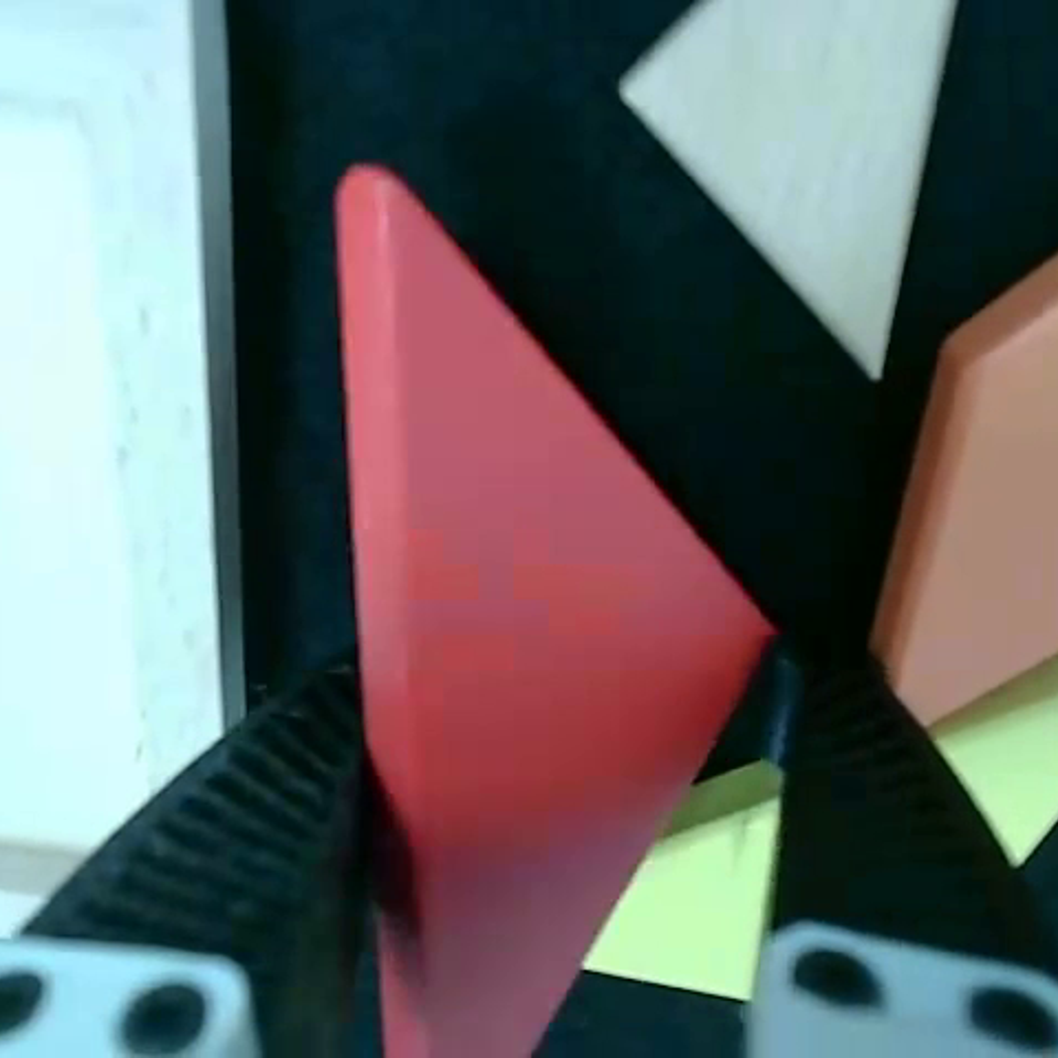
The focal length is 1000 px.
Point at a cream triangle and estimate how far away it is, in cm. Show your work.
Location: (803, 131)
Endpoints: (656, 138), (918, 190)
Size in the image = sqrt((918 - 656)^2 + (190 - 138)^2) = 267 px
Actual size ≈ 2.3 cm
Depth = focal length * actual size / size in the image = 1000 * 2.3 / 267 = 8.6 cm
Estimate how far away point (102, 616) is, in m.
0.119
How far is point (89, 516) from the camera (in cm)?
11.2
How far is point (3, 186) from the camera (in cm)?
9.4
